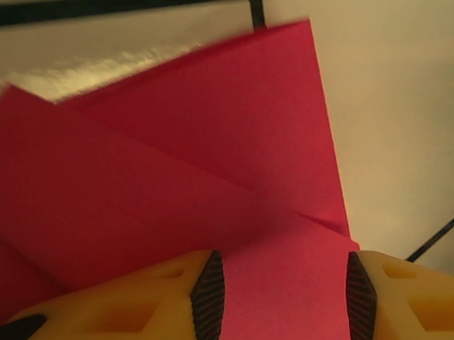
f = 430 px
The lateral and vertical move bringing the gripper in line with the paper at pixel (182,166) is 2.1 centimeters to the left and 2.4 centimeters up.
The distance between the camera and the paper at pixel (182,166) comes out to 8.7 centimeters.
